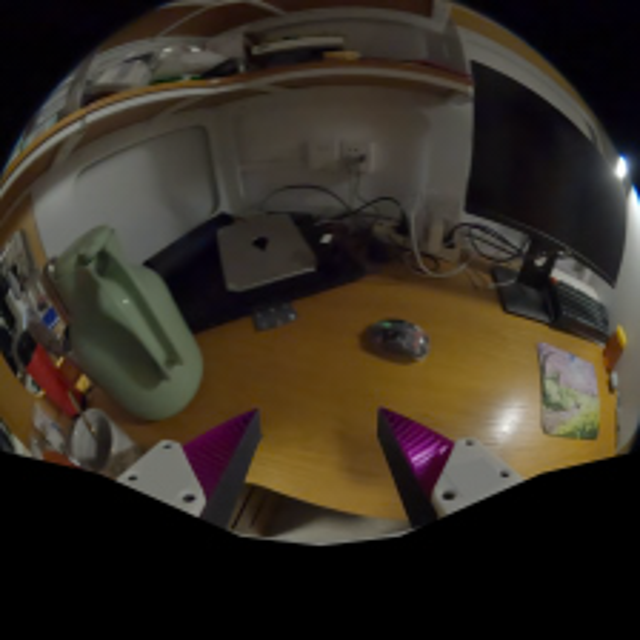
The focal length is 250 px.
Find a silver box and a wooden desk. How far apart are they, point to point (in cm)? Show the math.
Silver box: at (270, 250), depth: about 51.4 cm
Wooden desk: at (315, 387), depth: about 34.9 cm
Offset across the image: about 26.5 cm
Depth offset = 51.4 - 34.9 = 16.5 cm
Distance = sqrt(offset across the image^2 + depth offset^2) = sqrt(26.5^2 + 16.5^2) = 31.2 cm
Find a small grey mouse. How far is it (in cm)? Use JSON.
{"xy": [395, 338], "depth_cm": 36.9}
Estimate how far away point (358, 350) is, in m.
0.393
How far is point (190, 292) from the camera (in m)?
0.465
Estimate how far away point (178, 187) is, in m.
0.558
